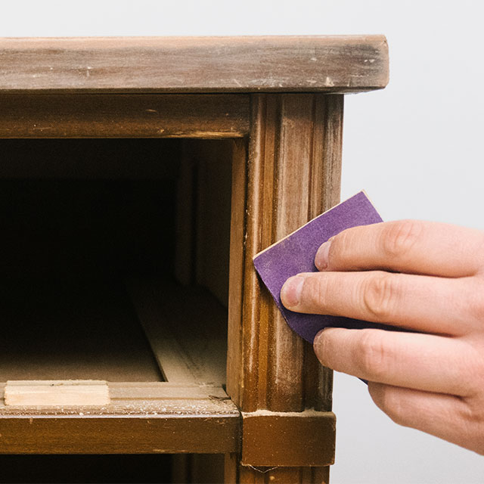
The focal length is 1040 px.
Q: Would the purple sandpaper make it through a 2.4 cm-wide passage?
A: No.
